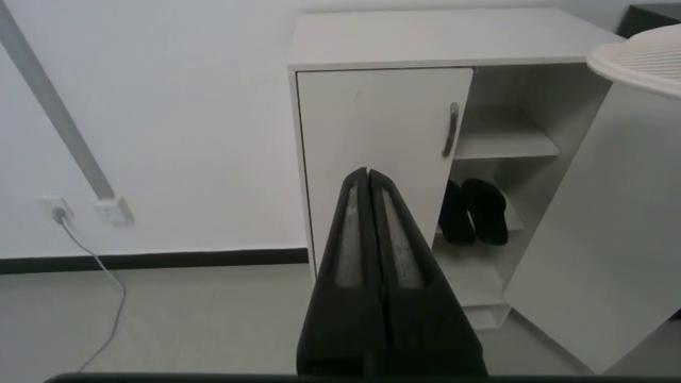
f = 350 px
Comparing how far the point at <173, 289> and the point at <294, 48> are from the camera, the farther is the point at <173, 289>.
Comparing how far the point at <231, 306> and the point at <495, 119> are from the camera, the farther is the point at <231, 306>.
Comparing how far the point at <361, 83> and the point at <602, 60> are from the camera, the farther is the point at <361, 83>.
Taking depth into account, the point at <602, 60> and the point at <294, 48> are 42 centimeters apart.
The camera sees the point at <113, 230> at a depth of 119 centimeters.
